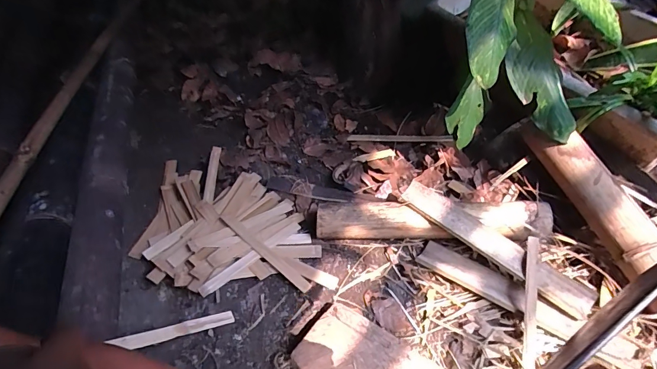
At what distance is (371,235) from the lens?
2.462 feet

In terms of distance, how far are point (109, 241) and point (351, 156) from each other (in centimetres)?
54.8

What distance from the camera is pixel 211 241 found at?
0.741 meters

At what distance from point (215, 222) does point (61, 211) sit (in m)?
0.298

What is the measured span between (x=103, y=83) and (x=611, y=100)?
1264 millimetres

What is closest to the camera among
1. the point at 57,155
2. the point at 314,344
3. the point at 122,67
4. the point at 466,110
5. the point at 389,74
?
the point at 314,344

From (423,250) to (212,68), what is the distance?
3.275 ft

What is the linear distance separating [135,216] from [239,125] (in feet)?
1.207

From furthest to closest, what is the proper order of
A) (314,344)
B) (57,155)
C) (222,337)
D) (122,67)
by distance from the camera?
(122,67), (57,155), (222,337), (314,344)

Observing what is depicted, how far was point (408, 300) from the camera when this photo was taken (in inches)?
26.78

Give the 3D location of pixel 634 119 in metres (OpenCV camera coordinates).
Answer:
(0.547, -0.116, 0.695)

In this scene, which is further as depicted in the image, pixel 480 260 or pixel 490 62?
pixel 480 260

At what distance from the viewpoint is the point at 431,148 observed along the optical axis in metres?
0.963

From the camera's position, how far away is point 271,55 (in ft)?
4.532

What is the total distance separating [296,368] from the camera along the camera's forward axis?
2.002ft

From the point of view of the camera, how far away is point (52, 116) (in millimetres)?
981

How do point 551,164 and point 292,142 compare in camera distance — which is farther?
point 292,142

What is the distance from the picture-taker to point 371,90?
1094 millimetres

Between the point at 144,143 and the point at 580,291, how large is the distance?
1038mm

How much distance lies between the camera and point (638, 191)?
714mm

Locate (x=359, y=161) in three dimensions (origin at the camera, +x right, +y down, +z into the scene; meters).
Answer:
(0.073, -0.054, 0.917)

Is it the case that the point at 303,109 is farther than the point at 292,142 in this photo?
Yes

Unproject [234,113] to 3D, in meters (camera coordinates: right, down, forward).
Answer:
(-0.276, -0.208, 1.136)
